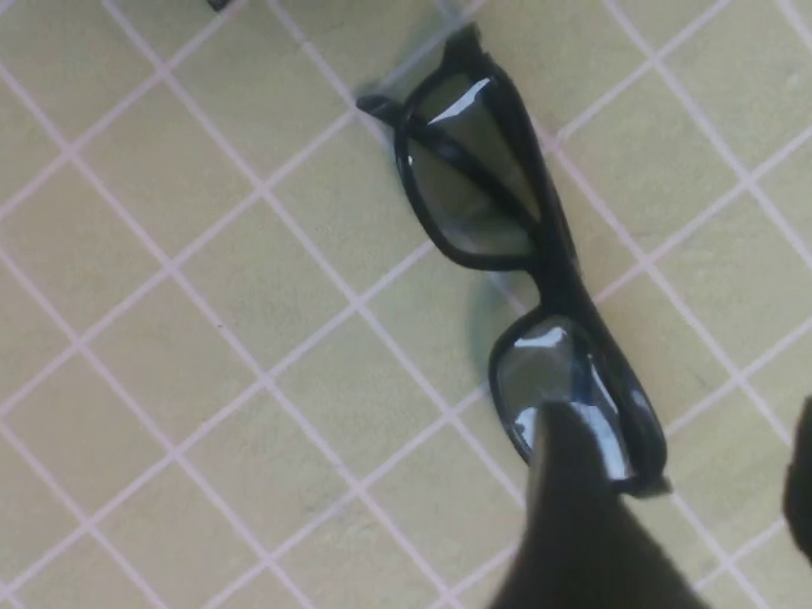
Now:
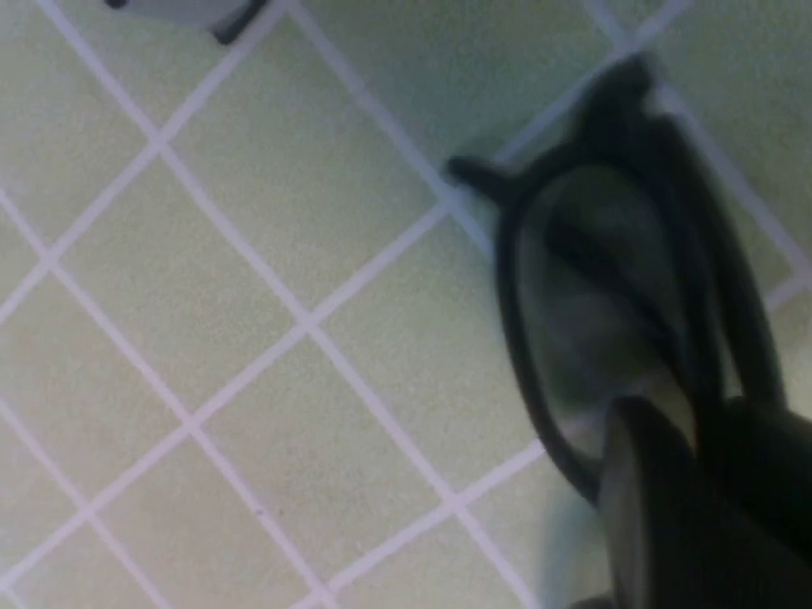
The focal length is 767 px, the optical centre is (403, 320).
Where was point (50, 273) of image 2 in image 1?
[69, 161]
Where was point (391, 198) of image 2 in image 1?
[319, 107]
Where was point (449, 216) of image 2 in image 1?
[356, 117]
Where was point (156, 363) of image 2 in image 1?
[148, 223]
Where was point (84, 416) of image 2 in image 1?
[85, 267]
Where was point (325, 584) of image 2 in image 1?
[267, 372]
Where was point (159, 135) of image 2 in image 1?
[164, 66]
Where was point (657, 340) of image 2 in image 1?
[475, 182]
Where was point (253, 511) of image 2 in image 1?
[215, 327]
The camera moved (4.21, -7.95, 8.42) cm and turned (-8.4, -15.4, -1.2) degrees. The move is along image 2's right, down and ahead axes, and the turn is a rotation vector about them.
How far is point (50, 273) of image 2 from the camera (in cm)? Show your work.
Same point in image 1: (69, 161)
Lens distortion: small
With the camera's turn undone = (69, 161) rotated by (8.4, 15.4, 1.2) degrees = (290, 51)
Shift in x = 290 - 50 = 240 px
Pixels from centre = 290 - 403 = -113 px
Depth = (focal length · move right - pixels from centre · move ahead) / shift = (767 · 4.21 - (-113) · 8.42) / 240 = (3229.07 - (-951.46)) / 240 = 4180.53 / 240 = 17.4 cm
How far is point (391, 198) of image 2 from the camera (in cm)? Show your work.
Same point in image 1: (319, 107)
Lens distortion: small
With the camera's turn undone = (319, 107) rotated by (8.4, 15.4, 1.2) degrees = (534, -23)
Shift in y = -23 - 198 = -221 px
Pixels from centre = -23 - 320 = -343 px
Depth = (focal length · move down - pixels from centre · move ahead) / shift = (767 · (-7.95) - (-343) · 8.42) / (-221) = (-6097.65 - (-2888.06)) / (-221) = -3209.59 / (-221) = 14.5 cm
